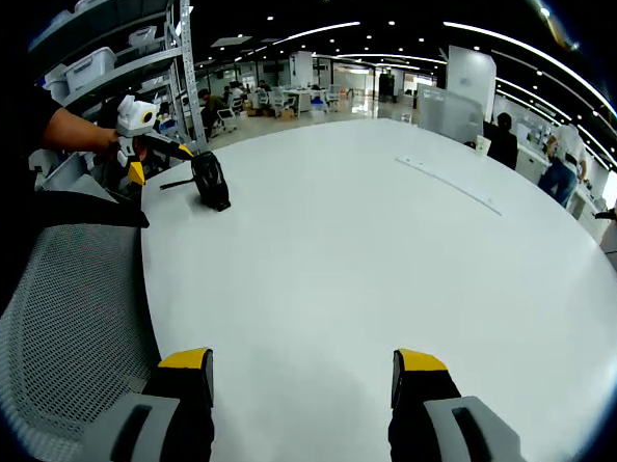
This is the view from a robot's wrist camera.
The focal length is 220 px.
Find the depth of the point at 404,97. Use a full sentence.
From where the picture was taken, the point at 404,97 is about 4.55 meters away.
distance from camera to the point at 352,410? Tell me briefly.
The point at 352,410 sits 0.13 meters from the camera.
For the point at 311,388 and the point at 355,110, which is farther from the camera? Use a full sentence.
Of the point at 311,388 and the point at 355,110, the more distant from the viewpoint is the point at 355,110.
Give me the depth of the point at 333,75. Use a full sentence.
The range from the camera to the point at 333,75 is 4.67 meters.
